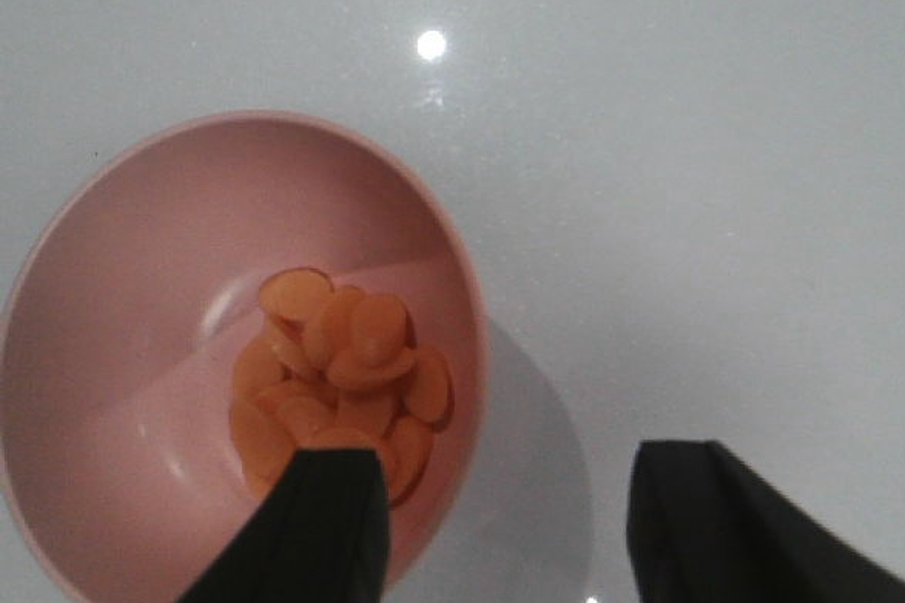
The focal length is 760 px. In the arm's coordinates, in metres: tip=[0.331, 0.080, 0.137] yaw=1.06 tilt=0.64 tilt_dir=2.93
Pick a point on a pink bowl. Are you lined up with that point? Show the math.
Pink bowl: at (128, 321)
Spot straight below the gripper: (589, 495)
Error right in the image ≈ -0.125 m
Error up in the image ≈ 0.051 m
Image right, in the arm's axes = (cos(yaw), sin(yaw)) = (cos(1.06), sin(1.06)) = (0.489, 0.872)
Image up, in the arm's axes = (-sin(yaw), cos(yaw)) = (-0.872, 0.489)
Move = error right × image right + error up × image up = -0.125 × (0.489, 0.872) + 0.051 × (-0.872, 0.489) = (-0.106, -0.084) m
Goal = tip + move = (0.331, 0.080) + (-0.106, -0.084) = (0.225, -0.004) m
Distance to move = √((-0.106)² + (-0.084)²) = 0.135 m
Lined up (within 0.02 m)? 0.135 ≥ 0.02, so no
